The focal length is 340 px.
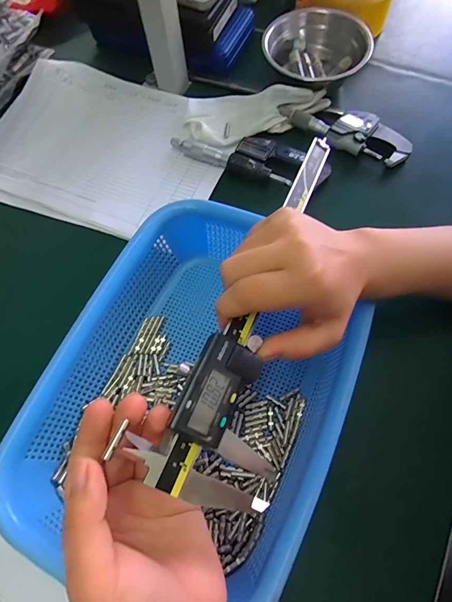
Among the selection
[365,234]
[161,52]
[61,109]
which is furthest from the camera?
[61,109]

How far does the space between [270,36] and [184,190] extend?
214 mm

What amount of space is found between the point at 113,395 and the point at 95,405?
0.429 ft

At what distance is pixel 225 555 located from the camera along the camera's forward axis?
25.1 cm

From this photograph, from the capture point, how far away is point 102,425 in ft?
0.607

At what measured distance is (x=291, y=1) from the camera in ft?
1.667

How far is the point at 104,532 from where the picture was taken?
0.152 metres

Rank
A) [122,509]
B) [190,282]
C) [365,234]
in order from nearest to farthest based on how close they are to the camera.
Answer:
[122,509]
[365,234]
[190,282]

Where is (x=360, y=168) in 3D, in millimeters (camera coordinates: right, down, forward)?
(161, -157, 413)

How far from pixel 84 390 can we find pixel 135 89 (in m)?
0.389

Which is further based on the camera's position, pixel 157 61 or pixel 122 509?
pixel 157 61

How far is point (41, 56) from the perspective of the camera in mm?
479

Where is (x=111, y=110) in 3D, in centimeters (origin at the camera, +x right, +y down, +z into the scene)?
(-14.5, -24.3, 45.5)

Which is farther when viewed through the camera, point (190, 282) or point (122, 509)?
point (190, 282)

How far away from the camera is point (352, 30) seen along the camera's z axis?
0.417 m

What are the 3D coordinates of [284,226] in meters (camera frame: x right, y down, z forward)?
(0.035, -0.044, 0.206)

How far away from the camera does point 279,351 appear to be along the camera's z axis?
209 millimetres

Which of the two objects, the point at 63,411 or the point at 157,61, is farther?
the point at 157,61

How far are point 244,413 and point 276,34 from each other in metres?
0.436

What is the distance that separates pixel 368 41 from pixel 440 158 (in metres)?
0.162

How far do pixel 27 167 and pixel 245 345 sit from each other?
1.249ft

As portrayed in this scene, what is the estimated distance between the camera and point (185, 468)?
17.5 centimetres

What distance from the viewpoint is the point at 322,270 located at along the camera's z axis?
19.2 centimetres
